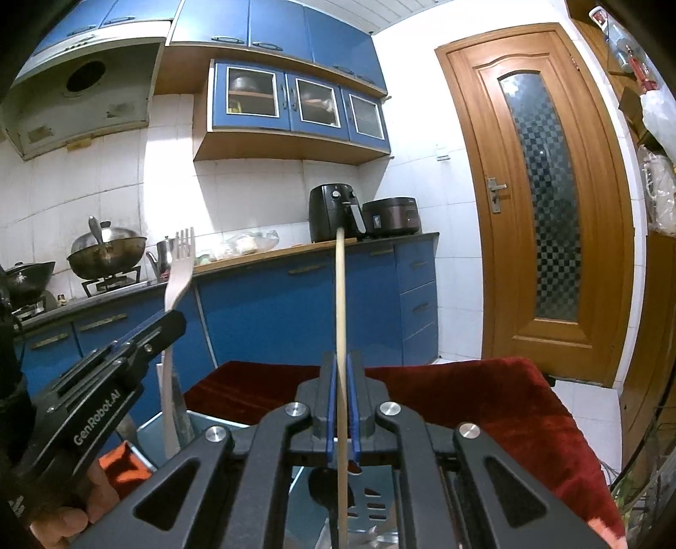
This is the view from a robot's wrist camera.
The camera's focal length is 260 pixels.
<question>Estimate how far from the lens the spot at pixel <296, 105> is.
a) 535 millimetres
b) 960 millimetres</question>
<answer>b)</answer>
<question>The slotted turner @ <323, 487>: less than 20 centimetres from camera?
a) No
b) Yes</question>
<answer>b)</answer>
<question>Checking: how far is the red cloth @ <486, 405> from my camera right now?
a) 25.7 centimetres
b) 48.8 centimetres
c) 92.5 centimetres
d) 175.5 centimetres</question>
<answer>a)</answer>
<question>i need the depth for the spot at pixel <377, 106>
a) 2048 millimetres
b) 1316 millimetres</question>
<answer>b)</answer>
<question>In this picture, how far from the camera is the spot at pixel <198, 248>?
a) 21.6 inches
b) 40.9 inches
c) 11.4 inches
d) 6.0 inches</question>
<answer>b)</answer>
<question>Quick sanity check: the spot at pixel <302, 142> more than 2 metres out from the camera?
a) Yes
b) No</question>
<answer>b)</answer>
